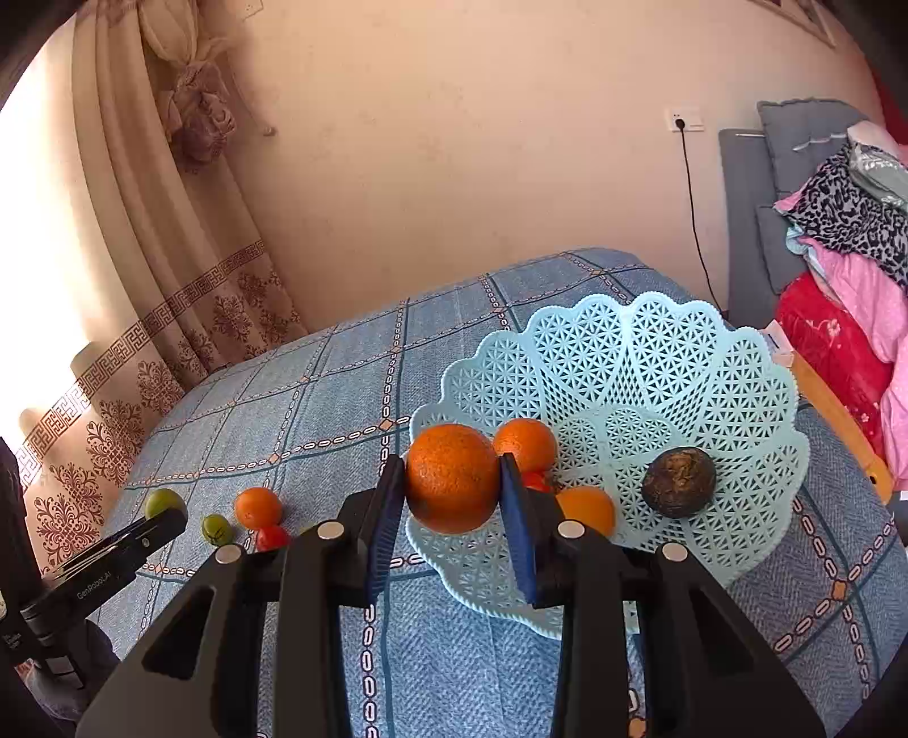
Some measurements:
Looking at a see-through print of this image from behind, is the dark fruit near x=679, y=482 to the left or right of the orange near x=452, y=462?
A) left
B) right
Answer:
A
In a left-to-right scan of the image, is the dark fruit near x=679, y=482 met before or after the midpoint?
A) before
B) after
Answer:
B
